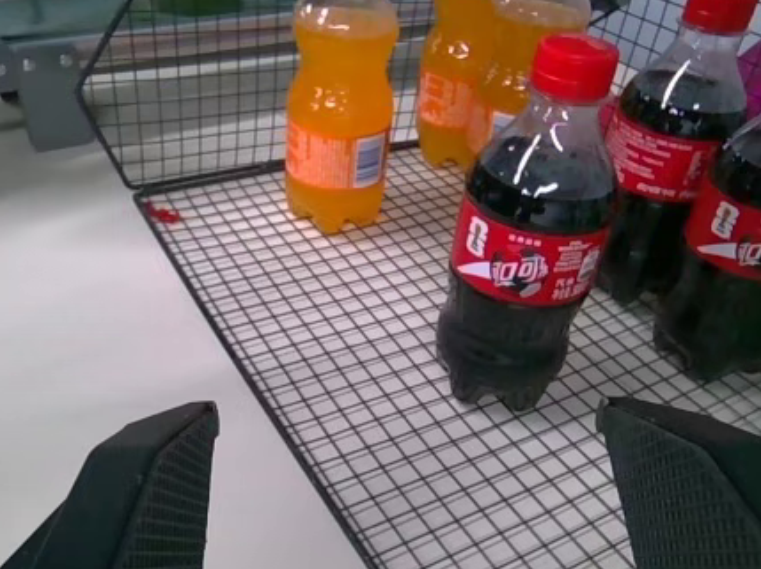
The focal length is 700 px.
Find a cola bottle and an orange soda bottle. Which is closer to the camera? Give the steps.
Cola bottle: pixel (536, 210), depth ≈ 26.5 cm
Orange soda bottle: pixel (339, 101), depth ≈ 38.1 cm
Depths: 26.5 < 38.1
Closer to the camera: cola bottle
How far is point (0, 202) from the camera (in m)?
0.44
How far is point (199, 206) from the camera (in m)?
0.45
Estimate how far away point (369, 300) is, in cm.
39.3
